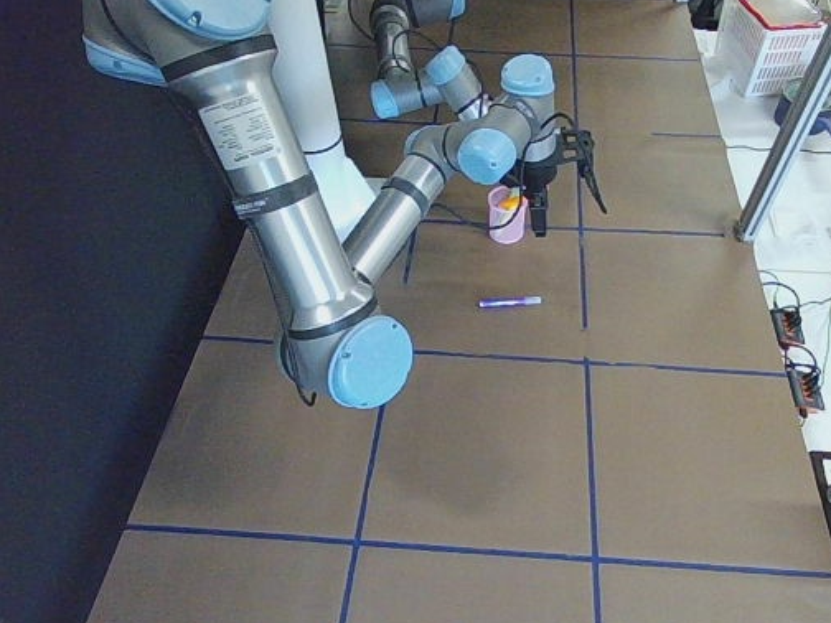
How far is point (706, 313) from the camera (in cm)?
131.1
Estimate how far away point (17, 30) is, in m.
0.794
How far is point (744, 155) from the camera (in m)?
1.802
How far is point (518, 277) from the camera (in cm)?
137.3
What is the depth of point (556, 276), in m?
1.374
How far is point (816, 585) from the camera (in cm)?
97.8
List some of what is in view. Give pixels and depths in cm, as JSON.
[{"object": "aluminium frame post", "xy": [790, 150], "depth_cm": 123.2}, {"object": "white plastic basket", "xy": [769, 38], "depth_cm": 180.5}]
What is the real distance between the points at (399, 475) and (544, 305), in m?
0.495
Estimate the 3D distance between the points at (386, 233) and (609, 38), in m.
1.505
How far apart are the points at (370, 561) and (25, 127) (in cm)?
80.5
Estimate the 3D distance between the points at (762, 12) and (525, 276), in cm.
122.2
